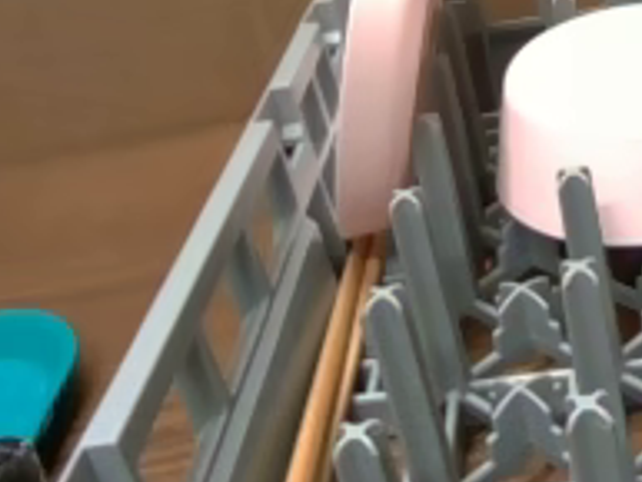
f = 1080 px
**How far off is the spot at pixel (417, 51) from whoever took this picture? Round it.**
0.36 metres.

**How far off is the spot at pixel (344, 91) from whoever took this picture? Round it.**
0.36 metres.

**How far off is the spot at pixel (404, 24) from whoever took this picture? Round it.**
0.35 metres.

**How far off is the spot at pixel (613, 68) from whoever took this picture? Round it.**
0.37 metres.

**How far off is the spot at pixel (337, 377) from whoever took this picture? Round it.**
0.38 metres.

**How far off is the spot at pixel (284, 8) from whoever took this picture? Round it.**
0.62 metres.

